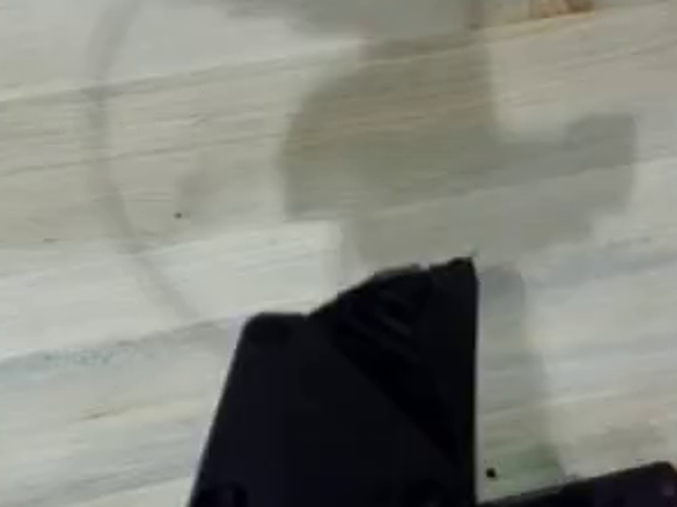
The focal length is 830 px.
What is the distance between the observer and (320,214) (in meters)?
0.483

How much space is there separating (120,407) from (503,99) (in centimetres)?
28.1

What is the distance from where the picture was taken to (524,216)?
0.483 metres

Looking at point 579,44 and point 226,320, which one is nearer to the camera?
point 579,44

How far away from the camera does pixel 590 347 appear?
0.502 metres

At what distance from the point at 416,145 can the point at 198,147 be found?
4.71 inches

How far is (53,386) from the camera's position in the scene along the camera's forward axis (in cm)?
50.7

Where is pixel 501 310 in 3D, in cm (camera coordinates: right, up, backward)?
(9.8, -3.5, -49.6)

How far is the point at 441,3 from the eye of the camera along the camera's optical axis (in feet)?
1.494

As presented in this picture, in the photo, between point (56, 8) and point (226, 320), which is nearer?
point (56, 8)

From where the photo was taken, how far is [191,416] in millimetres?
511

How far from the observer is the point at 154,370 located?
19.86 inches

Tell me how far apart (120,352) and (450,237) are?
0.198m

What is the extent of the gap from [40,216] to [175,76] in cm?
10.6

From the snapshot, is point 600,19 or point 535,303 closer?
point 600,19

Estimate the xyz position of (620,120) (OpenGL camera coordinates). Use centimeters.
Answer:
(16.5, 7.8, -46.9)

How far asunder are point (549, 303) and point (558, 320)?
12 mm

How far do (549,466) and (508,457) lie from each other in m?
0.028

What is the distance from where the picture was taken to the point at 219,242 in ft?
1.598

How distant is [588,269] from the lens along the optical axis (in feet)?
1.608

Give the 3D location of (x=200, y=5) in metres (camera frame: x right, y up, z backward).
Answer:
(-0.071, 0.132, -0.458)
